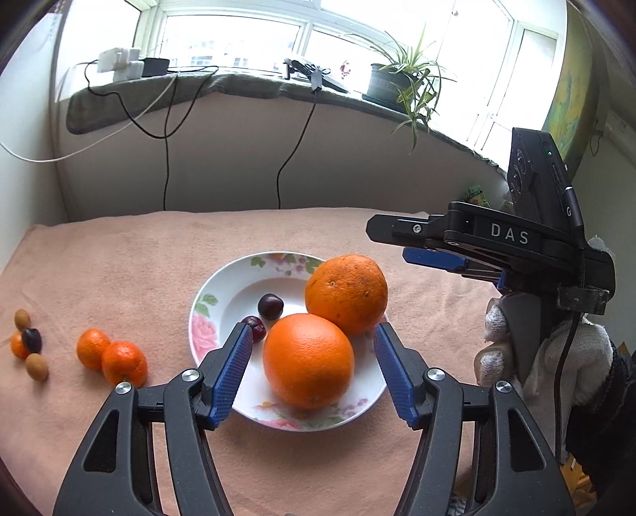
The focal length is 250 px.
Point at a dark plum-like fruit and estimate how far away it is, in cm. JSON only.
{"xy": [270, 305], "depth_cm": 21.6}
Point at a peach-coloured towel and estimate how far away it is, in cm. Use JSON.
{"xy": [127, 276], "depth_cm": 21.2}
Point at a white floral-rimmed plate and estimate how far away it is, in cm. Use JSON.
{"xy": [233, 291], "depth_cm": 21.9}
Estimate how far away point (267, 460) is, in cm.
13.4
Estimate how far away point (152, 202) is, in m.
0.395
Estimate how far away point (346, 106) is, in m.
0.416
